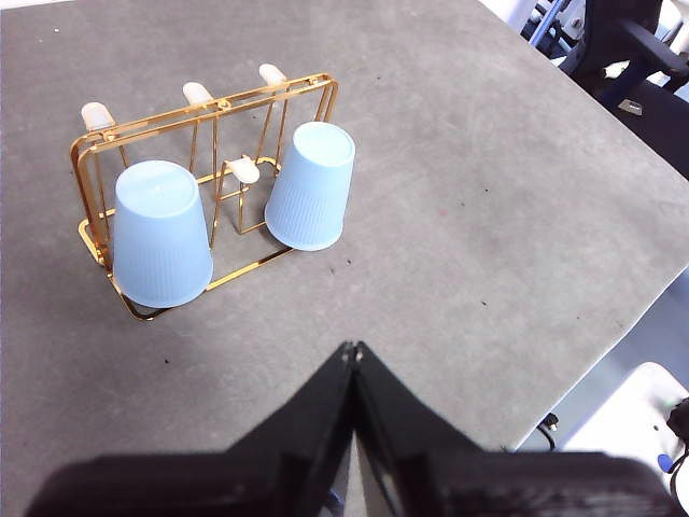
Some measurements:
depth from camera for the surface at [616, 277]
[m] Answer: 0.648 m
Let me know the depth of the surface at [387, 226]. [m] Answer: 0.598 m
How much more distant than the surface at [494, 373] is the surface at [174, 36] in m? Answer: 0.161 m
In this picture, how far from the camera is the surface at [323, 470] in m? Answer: 0.085 m
